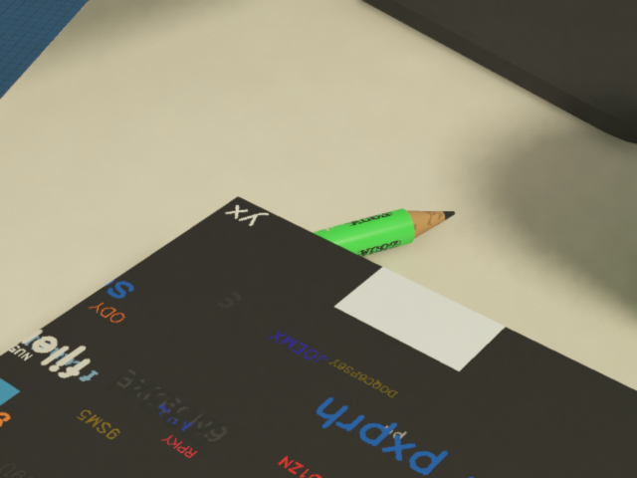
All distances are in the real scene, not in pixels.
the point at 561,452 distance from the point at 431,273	104 mm
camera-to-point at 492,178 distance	373 mm
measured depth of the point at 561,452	239 mm
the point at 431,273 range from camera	336 mm
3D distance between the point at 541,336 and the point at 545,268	28 mm
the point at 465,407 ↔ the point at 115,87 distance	206 mm
